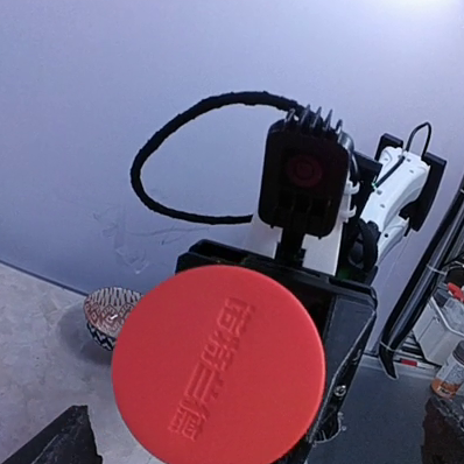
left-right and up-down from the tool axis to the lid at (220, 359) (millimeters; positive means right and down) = (-9, -21)
